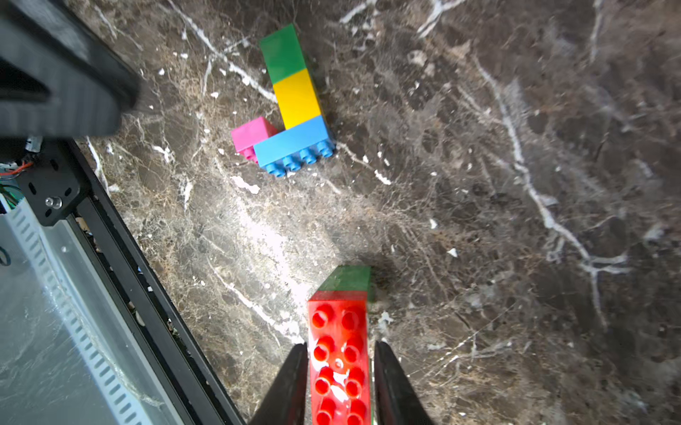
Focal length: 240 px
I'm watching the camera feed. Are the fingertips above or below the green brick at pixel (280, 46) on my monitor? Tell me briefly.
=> The fingertips appear below the green brick at pixel (280, 46) in the frame.
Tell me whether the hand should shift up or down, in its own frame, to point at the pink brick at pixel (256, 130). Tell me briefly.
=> Move up.
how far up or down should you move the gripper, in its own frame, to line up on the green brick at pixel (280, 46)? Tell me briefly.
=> It's 11.9 cm up.
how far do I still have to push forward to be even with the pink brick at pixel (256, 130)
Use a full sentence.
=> The gripper's remaining advance to be level with the pink brick at pixel (256, 130) is 15.0 cm.
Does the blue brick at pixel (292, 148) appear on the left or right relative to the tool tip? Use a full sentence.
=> To reach the blue brick at pixel (292, 148), the hand has to go left.
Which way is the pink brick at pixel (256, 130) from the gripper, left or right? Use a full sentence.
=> Relative to the end effector, the pink brick at pixel (256, 130) falls on the left.
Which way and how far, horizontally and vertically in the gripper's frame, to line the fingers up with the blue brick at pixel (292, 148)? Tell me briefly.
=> You'd move 3.9 cm left and 4.8 cm up.
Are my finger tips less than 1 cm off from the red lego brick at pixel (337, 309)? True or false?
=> False
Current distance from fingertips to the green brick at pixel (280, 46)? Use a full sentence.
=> The separation between the fingertips and the green brick at pixel (280, 46) measures 21.7 cm.
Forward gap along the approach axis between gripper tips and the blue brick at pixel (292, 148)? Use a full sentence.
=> The along-axis distance from the fingertips to the blue brick at pixel (292, 148) works out to 13.8 cm.
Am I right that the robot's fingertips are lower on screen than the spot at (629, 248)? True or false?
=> True.
